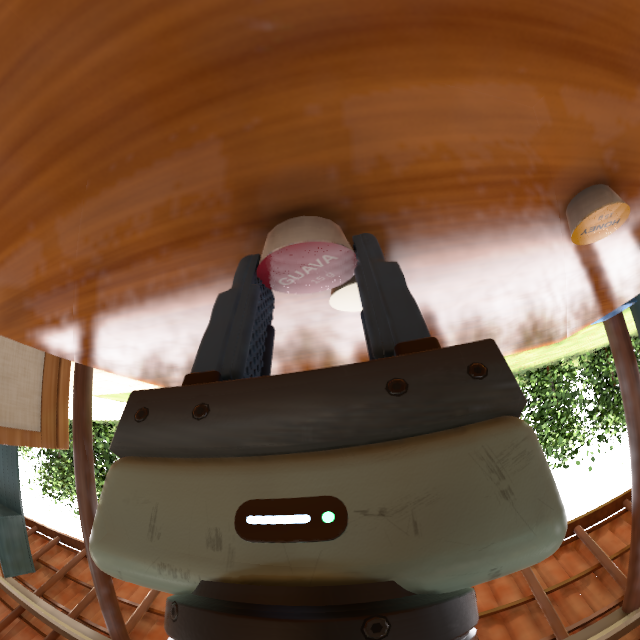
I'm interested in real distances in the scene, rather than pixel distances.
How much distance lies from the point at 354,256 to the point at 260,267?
0.129 feet

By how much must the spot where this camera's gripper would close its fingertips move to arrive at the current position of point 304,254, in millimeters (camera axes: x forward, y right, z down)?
(-29, -2, -1)

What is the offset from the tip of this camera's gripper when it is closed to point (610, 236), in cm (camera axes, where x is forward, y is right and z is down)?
(1.6, 23.4, -4.1)

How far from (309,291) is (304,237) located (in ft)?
0.137

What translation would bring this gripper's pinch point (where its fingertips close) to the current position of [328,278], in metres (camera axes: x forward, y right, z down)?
(-0.007, 0.008, 0.006)

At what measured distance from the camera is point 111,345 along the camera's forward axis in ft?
0.852

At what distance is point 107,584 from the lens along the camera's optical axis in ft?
3.707

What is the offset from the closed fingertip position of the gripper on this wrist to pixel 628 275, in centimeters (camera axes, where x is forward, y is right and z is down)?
(9.9, 38.2, -2.9)

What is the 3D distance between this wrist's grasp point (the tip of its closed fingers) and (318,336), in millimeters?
161

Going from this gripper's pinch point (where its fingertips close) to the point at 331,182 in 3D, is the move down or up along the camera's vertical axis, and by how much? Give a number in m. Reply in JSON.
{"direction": "up", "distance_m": 0.030}

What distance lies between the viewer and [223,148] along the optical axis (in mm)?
94

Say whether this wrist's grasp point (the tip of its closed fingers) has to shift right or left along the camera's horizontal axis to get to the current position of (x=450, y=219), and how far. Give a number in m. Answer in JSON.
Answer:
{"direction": "right", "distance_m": 0.072}

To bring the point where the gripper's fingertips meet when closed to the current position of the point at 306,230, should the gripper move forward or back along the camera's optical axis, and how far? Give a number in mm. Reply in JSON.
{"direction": "back", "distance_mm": 32}

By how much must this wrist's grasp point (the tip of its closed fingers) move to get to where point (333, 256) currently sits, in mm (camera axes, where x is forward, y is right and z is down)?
(-25, 10, -1)

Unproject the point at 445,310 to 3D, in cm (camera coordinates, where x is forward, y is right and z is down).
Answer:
(28.2, 11.9, -0.9)

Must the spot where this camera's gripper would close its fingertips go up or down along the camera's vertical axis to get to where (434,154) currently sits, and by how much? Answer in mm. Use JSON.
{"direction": "up", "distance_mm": 40}

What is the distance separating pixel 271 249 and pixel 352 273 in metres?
0.041

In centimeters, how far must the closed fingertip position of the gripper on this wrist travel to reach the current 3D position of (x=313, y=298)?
7.1

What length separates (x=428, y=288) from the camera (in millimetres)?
229

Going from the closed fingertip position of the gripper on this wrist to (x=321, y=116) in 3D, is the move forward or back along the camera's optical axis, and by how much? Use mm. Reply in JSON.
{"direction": "back", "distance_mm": 64}
